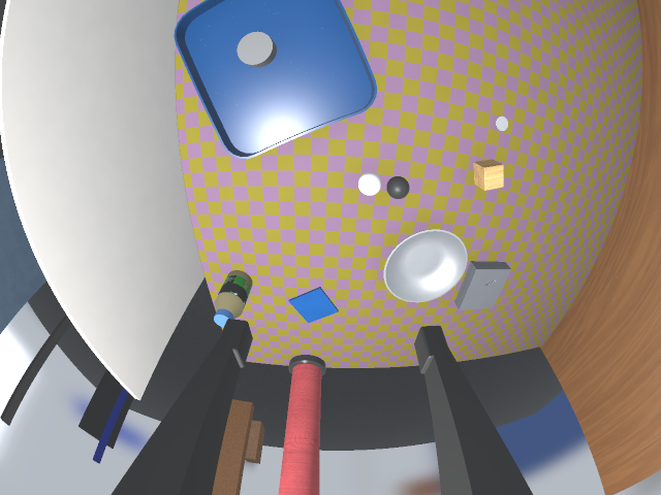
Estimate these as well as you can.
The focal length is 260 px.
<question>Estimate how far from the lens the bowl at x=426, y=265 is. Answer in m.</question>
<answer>Around 0.427 meters.</answer>
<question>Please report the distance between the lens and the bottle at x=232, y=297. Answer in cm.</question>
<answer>I'd say 38.3 centimeters.</answer>
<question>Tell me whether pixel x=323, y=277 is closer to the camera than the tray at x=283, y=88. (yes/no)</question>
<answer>No.</answer>
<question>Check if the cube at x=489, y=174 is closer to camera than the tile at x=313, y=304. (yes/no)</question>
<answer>Yes.</answer>
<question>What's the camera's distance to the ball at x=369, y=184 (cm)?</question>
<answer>It's 32.7 centimeters away.</answer>
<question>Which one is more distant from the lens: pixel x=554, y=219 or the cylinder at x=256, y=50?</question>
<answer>That's pixel x=554, y=219.</answer>
